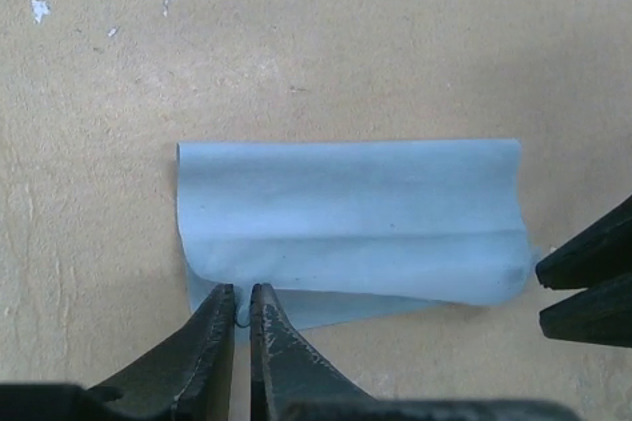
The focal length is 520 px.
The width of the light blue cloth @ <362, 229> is 6 cm.
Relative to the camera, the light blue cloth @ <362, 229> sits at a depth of 18 cm.
